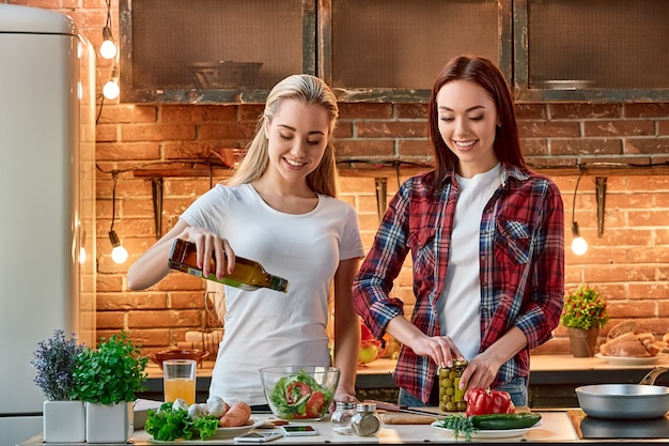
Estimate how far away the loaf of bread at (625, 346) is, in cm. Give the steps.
Edges: (599, 349), (648, 349)
Real size: about 18.5 cm
Size in the image = 648 - 599 = 49 px
Focal length: about 1070 px
Depth = focal length * real size / size in the image = 1070 * 18.5 / 49 = 404.0 cm
